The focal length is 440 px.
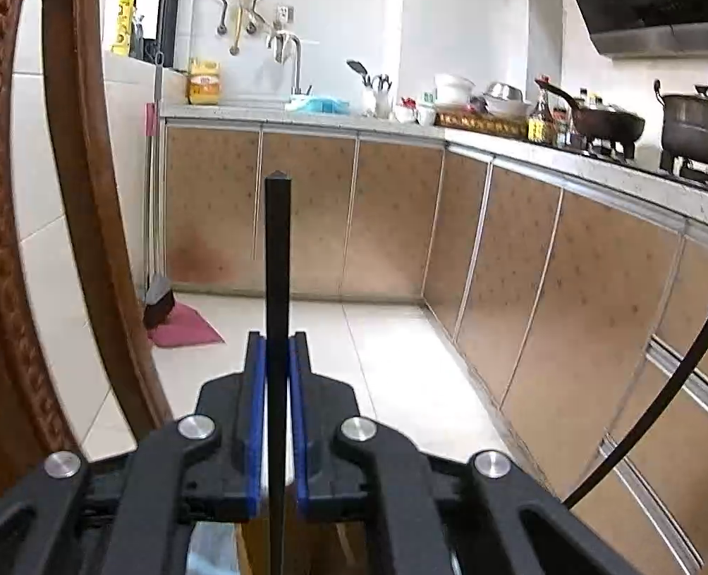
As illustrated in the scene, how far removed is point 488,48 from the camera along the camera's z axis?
173.1 centimetres

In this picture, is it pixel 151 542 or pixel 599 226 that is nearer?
pixel 151 542

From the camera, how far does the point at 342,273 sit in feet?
6.081

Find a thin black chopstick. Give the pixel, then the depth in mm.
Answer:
[275,280], 108 mm

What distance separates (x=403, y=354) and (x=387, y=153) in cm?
77.4

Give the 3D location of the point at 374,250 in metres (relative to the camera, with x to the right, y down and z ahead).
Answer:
(0.089, -0.154, 1.831)

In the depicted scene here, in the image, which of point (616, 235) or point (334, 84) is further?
point (334, 84)

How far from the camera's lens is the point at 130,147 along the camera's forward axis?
1.070 metres

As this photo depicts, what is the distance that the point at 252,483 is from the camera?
0.071 meters

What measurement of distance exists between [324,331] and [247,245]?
47.5 cm

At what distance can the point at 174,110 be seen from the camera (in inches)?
57.22

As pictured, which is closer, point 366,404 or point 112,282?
point 112,282

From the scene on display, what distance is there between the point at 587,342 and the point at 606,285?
13.7 centimetres

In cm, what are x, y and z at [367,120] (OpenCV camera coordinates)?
(6.7, -64.0, 159.4)

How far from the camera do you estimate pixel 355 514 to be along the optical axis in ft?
0.239

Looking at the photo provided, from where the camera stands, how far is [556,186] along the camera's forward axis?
1008 millimetres

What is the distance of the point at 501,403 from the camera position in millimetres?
1231

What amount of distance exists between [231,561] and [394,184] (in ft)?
5.094
